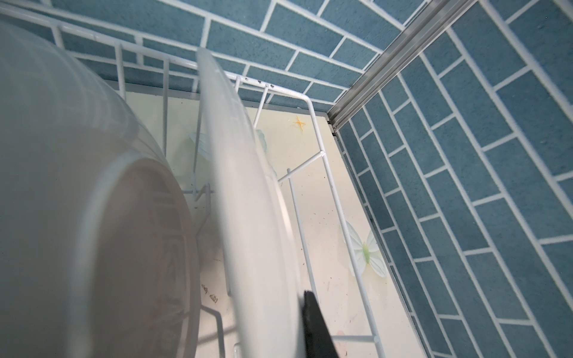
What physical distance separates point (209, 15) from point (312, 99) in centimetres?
23.4

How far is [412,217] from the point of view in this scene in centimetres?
37.3

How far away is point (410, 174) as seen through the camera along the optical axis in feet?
1.214

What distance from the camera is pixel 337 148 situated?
0.403 m

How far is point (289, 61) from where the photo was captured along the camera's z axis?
1.011 ft

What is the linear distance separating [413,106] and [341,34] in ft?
0.562

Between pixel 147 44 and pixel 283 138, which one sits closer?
pixel 147 44

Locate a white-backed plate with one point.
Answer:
(248, 217)

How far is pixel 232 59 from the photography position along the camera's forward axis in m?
0.274

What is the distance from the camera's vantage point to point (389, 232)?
0.414 m

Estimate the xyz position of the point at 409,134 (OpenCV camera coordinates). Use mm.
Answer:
(214, -90, 365)

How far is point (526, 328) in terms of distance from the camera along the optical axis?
26.9cm

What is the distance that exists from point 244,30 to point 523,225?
426 millimetres

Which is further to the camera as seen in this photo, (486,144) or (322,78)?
(322,78)

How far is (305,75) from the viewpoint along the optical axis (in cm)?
34.5

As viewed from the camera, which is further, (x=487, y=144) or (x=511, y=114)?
(x=487, y=144)

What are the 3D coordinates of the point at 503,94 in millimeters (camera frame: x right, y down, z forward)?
(282, -117, 267)

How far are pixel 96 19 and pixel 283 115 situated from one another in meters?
0.240
